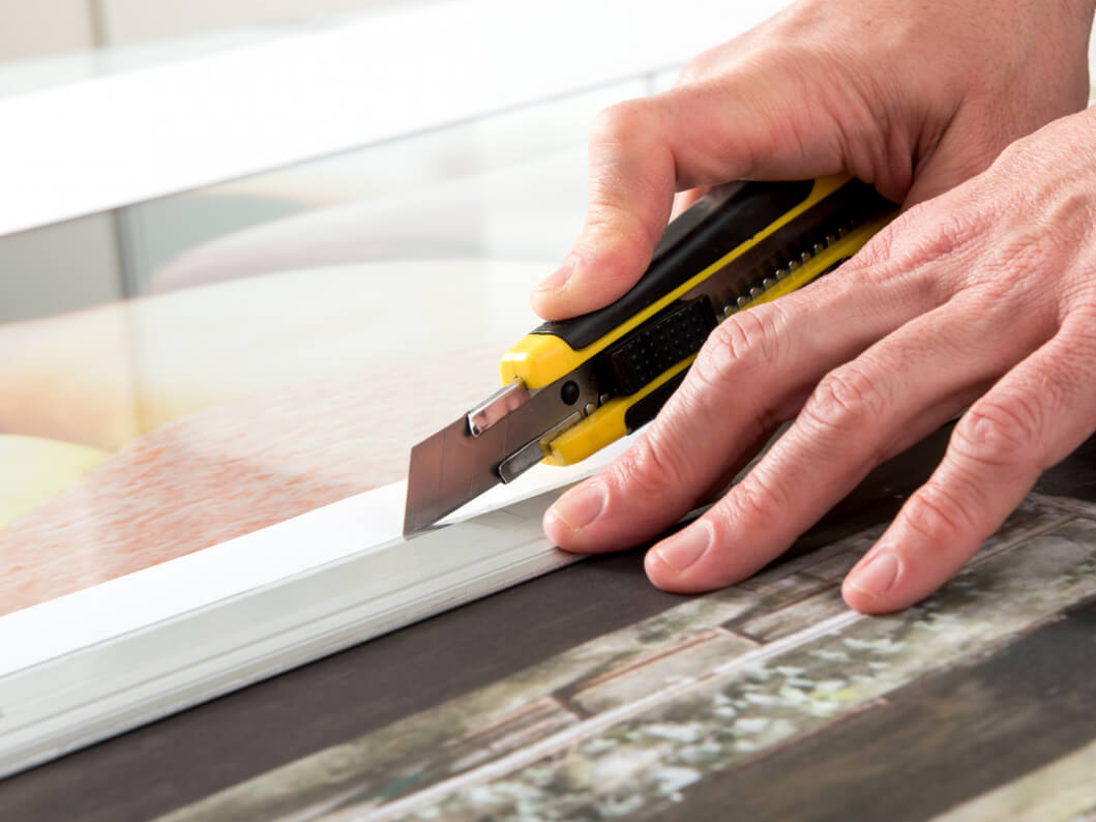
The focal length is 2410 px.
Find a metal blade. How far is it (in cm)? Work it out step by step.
Location: (487, 446)
Edge pixels: (404, 507), (589, 377)
Size in the image = sqrt((589 - 404)^2 + (507 - 377)^2) = 226 px
Real size ≈ 4.6 cm
Depth = focal length * real size / size in the image = 2410 * 4.6 / 226 = 49.1 cm
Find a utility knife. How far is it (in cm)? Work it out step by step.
Location: (642, 334)
Edge pixels: (404, 511), (856, 180)
Size in the image = sqrt((856 - 404)^2 + (511 - 180)^2) = 560 px
Real size ≈ 11.9 cm
Depth = focal length * real size / size in the image = 2410 * 11.9 / 560 = 51.2 cm
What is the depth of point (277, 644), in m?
0.45
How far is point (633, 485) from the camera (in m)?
0.48
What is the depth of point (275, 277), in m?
0.66
